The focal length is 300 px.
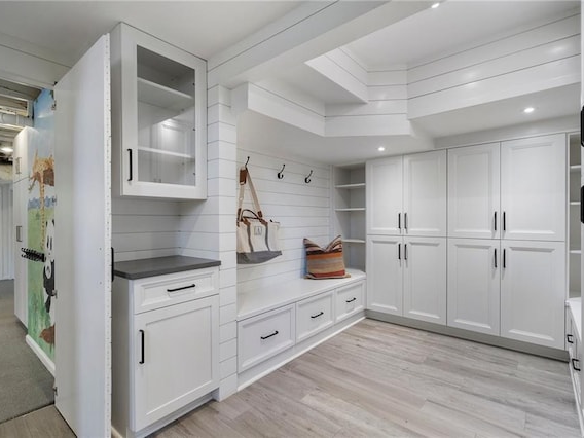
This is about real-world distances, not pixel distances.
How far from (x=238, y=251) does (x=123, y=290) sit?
107cm

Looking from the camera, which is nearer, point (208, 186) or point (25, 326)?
point (208, 186)

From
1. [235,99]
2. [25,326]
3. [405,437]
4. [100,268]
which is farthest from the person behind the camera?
[25,326]

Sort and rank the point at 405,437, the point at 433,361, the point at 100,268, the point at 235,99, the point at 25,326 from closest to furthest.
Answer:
the point at 100,268, the point at 405,437, the point at 235,99, the point at 433,361, the point at 25,326

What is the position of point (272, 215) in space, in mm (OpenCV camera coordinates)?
(-208, -40, 3250)

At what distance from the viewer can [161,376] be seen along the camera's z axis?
5.73 ft

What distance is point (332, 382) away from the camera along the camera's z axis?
7.63 ft

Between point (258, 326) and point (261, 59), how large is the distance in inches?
74.7

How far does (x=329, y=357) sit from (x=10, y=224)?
786 cm

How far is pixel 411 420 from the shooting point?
1915 millimetres

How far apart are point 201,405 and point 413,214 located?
2.78 m

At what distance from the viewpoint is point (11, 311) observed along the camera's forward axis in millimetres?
4138

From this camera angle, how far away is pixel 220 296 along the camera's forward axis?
2076mm

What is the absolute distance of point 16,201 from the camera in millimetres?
3338

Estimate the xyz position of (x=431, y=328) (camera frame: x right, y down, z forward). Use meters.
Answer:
(1.54, 1.21, 3.37)

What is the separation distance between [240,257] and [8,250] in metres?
7.08

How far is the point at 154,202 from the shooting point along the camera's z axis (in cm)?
224

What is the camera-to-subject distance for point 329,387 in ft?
7.45

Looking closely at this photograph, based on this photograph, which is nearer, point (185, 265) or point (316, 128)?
point (185, 265)

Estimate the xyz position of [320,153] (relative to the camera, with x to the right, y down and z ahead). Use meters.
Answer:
(0.32, -0.75, 3.46)

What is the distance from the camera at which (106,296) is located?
4.66ft

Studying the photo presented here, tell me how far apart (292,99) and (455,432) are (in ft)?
8.25
